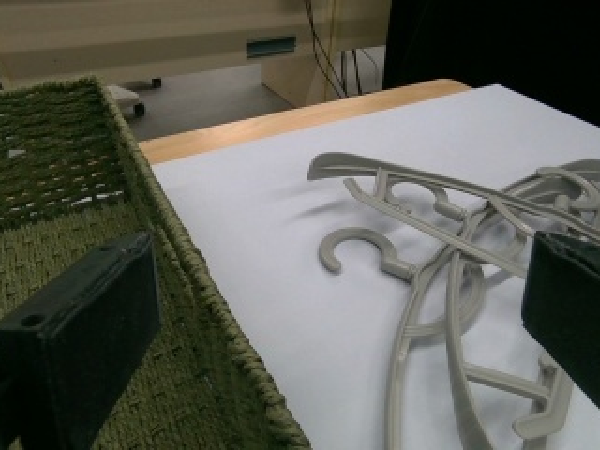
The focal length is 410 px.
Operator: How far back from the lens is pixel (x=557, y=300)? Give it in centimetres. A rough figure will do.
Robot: Pixel (x=557, y=300) appears at a camera distance of 8 cm.
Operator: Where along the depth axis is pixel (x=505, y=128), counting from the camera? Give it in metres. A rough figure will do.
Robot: Looking through the camera, pixel (x=505, y=128) is about 0.56 m away.
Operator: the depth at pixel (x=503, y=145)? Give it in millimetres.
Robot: Measured from the camera, pixel (x=503, y=145) is 521 mm away.
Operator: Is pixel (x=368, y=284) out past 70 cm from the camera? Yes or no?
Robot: no
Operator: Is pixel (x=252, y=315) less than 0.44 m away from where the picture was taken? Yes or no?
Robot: yes
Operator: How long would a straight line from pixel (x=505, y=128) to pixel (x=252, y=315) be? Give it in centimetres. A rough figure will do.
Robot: A straight line from pixel (x=505, y=128) to pixel (x=252, y=315) would be 46 cm long.
